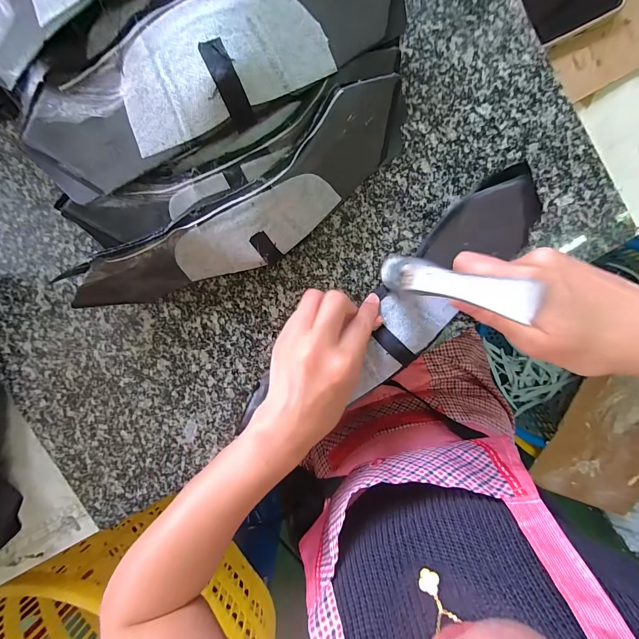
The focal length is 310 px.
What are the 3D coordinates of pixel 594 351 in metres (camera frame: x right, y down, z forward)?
(0.168, 0.020, 0.187)

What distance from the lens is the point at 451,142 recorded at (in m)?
0.268

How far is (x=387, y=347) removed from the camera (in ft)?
0.898

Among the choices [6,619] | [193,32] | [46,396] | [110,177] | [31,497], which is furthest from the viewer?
[6,619]

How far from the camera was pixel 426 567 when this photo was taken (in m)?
0.223

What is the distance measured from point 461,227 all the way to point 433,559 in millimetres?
255

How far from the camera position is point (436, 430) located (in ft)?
1.260

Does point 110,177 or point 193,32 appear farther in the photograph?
point 110,177

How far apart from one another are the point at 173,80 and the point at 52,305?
25.7 cm

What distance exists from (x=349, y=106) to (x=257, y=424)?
0.260 metres

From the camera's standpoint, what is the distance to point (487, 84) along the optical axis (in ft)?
0.858

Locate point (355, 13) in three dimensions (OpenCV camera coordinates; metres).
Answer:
(0.025, -0.213, 0.213)

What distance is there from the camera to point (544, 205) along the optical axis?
268mm

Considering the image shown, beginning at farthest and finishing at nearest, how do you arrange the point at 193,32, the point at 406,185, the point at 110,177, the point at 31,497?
1. the point at 31,497
2. the point at 406,185
3. the point at 110,177
4. the point at 193,32

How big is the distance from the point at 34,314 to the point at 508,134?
19.02 inches

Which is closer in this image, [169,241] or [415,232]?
[169,241]

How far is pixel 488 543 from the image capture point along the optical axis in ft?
0.696

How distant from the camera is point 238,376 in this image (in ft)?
1.001

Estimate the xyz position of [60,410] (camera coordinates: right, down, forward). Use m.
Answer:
(-0.273, 0.097, 0.323)

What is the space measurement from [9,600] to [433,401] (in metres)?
0.866

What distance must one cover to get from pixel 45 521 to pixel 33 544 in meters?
0.035

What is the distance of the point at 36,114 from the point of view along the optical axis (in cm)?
21.4

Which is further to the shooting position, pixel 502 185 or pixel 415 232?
pixel 415 232
